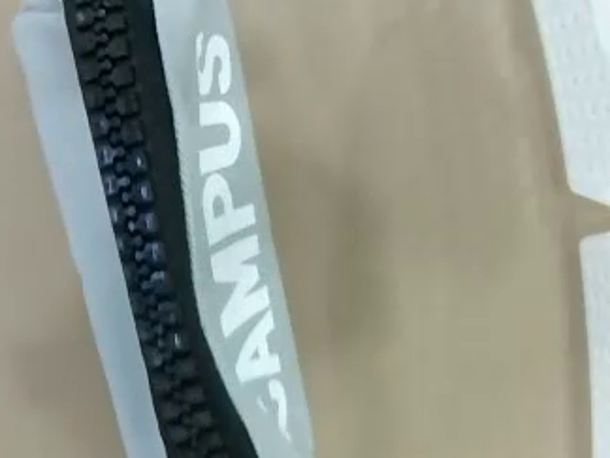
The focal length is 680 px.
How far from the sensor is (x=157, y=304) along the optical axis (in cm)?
17.3

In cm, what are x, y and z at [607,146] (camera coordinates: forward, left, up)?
(24.3, -11.5, 3.4)

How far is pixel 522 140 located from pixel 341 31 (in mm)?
90

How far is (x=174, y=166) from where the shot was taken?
17.2 centimetres

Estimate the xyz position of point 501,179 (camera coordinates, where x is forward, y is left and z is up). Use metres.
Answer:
(0.289, -0.085, 0.023)

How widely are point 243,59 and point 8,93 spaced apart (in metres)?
0.094

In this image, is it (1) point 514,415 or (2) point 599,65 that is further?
(1) point 514,415

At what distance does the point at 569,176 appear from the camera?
0.286m

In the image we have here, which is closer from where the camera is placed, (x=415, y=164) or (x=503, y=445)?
(x=415, y=164)

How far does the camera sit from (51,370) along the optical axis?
0.266 metres

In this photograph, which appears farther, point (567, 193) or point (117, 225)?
point (567, 193)

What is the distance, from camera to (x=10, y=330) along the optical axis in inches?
10.27

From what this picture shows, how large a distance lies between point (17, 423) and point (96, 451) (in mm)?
37

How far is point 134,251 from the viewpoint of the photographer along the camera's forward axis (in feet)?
0.567

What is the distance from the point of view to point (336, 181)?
0.911 ft

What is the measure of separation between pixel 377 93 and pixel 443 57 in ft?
0.109

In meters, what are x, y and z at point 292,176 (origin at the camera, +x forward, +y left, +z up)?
(0.275, 0.005, 0.021)

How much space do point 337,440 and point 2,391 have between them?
0.147 metres

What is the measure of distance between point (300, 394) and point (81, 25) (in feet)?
0.568

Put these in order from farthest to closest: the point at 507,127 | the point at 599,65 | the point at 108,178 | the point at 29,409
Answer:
the point at 507,127 → the point at 29,409 → the point at 599,65 → the point at 108,178

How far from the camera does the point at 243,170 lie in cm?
24.9

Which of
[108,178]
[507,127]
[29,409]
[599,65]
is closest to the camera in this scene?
[108,178]

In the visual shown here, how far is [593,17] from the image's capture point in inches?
8.54
